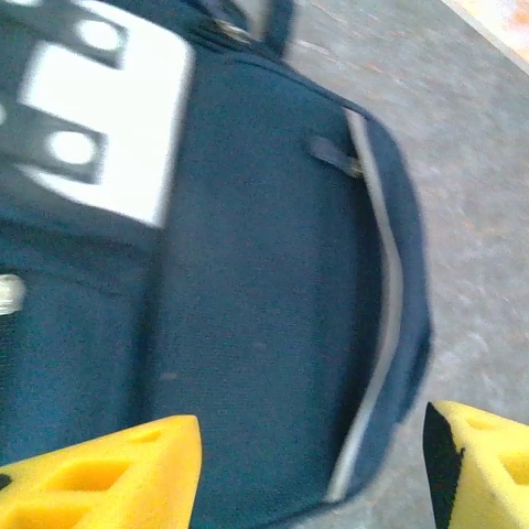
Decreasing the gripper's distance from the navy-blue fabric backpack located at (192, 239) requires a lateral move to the left.
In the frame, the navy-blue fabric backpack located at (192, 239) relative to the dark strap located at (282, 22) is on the left.
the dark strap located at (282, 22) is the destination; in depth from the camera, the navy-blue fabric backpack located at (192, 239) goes farther
